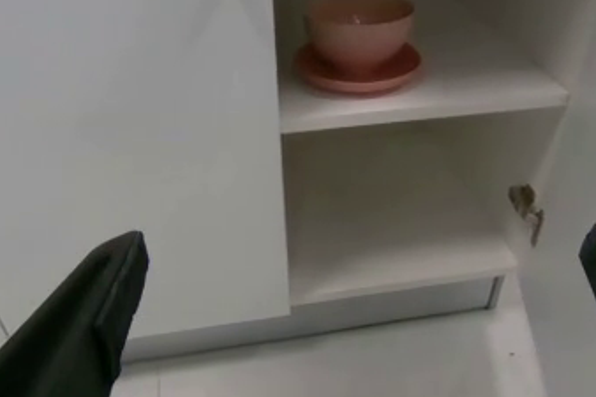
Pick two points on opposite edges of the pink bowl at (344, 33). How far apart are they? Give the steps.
Real span ≈ 12.2 cm
Edge pixels: (309, 33), (409, 33)
Span in the image = 409 - 309 = 100 px
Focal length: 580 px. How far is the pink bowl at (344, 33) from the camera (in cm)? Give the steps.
Depth = focal length * real span / span in the image = 580 * 12.2 / 100 = 70.8 cm
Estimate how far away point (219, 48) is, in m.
0.570
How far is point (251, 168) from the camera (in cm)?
66.3
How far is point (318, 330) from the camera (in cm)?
92.8
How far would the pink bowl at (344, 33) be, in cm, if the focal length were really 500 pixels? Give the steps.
Depth = focal length * real span / span in the image = 500 * 12.2 / 100 = 61.0 cm
